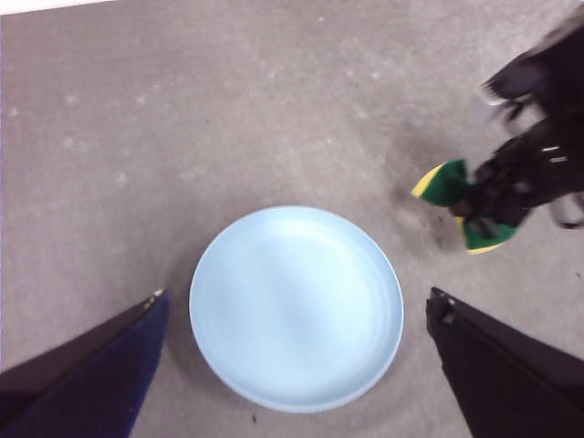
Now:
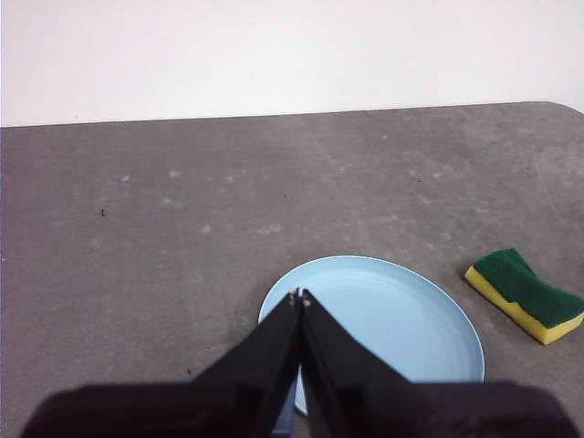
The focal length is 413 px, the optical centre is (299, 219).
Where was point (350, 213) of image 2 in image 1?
[282, 138]
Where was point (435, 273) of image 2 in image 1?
[367, 208]
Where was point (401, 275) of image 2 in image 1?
[333, 222]
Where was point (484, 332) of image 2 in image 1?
[408, 271]
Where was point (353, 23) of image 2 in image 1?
out of view
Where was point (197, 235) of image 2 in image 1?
[113, 189]
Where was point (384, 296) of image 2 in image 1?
[316, 245]
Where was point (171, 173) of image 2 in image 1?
[68, 99]
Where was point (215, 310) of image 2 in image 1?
[145, 283]
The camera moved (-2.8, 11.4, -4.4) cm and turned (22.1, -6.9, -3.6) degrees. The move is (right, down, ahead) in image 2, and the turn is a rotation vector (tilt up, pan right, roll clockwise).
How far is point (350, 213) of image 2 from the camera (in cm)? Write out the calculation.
In image 1: (282, 138)
Lens distortion: small
Corrected for the turn = (282, 138) rotated by (-22.1, 6.9, 3.6) degrees = (332, 300)
Disparity in y = 300 - 213 = 87 px
Pixels from centre = 300 - 219 = 81 px
Depth = (focal length · move down - pixels from centre · move ahead) / disparity = (413 · 11.4 - 81 · (-4.4)) / 87 = (4708.2 - (-356.4)) / 87 = 5064.6 / 87 = 58.2 cm
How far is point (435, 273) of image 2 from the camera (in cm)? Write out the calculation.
In image 1: (367, 208)
Lens distortion: small
Corrected for the turn = (367, 208) rotated by (-22.1, 6.9, 3.6) degrees = (422, 383)
Disparity in y = 383 - 273 = 110 px
Pixels from centre = 383 - 219 = 164 px
Depth = (focal length · move down - pixels from centre · move ahead) / disparity = (413 · 11.4 - 164 · (-4.4)) / 110 = (4708.2 - (-721.6)) / 110 = 5429.8 / 110 = 49.4 cm
